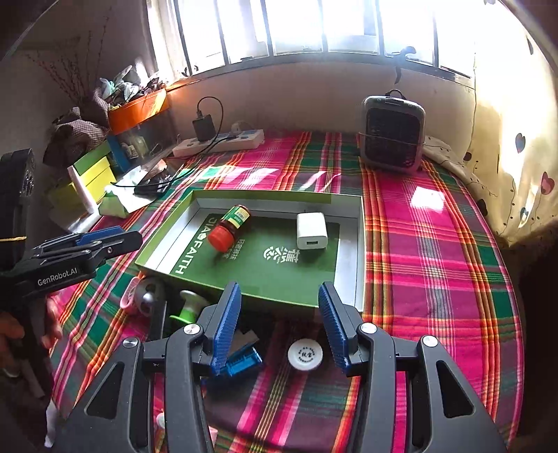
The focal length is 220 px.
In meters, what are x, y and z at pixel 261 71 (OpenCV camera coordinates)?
(-0.041, -0.421, 0.441)

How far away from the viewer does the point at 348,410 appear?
0.382 ft

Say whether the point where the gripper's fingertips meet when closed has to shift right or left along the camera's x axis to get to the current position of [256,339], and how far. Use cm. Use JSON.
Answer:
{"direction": "left", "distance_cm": 1.9}

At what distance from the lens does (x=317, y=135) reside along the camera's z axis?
495mm

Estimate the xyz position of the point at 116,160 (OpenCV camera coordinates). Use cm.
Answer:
(-52.2, -23.6, 52.0)

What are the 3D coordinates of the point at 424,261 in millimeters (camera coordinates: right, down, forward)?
(166, 31, 201)

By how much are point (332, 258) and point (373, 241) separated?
5.7 centimetres

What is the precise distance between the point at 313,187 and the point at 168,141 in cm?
60.0

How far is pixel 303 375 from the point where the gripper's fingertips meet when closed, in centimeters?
8.2

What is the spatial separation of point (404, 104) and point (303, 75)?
0.286m

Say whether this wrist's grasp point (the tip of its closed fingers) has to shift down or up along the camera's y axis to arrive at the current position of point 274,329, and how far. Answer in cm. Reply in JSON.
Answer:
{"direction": "down", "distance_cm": 4.9}

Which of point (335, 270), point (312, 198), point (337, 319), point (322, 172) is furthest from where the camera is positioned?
point (322, 172)

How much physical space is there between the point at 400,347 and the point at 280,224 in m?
0.217

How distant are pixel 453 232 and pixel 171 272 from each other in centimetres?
37.2

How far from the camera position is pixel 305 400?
129mm

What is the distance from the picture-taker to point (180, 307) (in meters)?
0.202

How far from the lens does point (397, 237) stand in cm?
23.2

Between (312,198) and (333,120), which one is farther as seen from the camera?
(333,120)

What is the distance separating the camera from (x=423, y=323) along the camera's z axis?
153 mm

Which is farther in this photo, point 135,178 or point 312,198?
point 135,178

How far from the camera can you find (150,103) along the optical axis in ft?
1.578

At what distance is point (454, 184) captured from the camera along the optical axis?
0.976 feet

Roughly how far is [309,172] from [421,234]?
0.212 meters

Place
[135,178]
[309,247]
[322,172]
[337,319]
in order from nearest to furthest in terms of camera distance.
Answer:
[337,319]
[309,247]
[322,172]
[135,178]

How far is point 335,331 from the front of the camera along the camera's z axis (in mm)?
81

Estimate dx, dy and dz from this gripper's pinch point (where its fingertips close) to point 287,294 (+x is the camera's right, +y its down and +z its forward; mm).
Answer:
(9, 22, 72)

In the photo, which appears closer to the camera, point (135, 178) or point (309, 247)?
point (309, 247)
